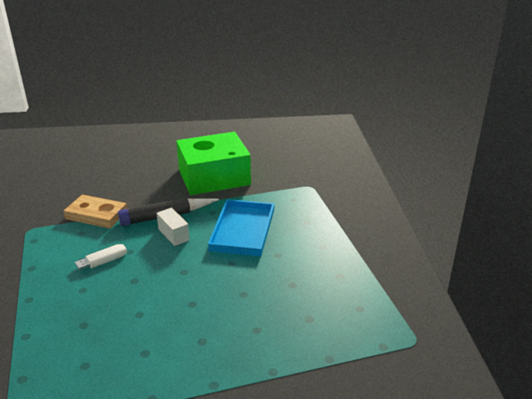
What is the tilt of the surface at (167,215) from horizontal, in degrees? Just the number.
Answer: 0
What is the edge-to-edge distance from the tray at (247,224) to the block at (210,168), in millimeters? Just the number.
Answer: 41
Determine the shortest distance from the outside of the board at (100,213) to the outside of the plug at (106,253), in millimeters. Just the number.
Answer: 46
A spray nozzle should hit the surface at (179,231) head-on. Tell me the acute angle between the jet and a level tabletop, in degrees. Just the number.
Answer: 1
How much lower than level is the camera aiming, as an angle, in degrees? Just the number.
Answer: 32
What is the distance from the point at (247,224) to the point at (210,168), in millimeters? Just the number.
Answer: 98
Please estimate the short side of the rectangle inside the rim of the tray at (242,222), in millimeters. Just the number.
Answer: 55
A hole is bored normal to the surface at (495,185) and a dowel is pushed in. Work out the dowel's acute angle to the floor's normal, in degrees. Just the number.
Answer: 90
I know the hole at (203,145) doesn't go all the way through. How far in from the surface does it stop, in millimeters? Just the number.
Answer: 9
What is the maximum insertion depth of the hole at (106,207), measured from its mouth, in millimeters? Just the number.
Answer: 5
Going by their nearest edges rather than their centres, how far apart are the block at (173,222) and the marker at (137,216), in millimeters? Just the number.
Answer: 10
